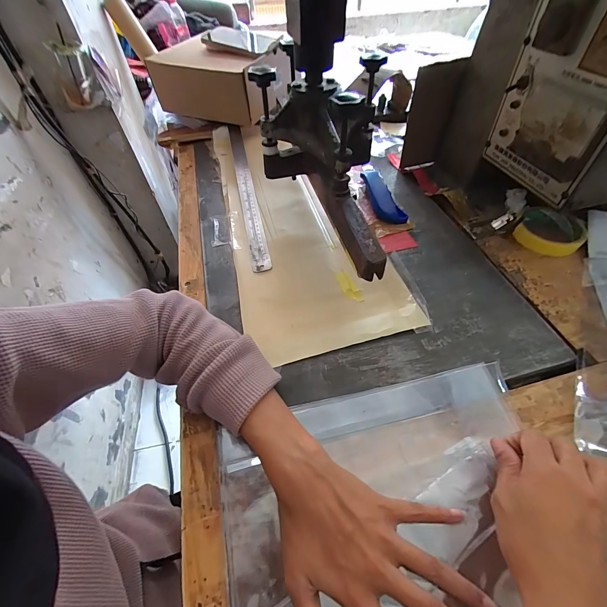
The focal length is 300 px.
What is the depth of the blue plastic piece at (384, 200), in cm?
50.5
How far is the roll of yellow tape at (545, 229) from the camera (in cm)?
44.2
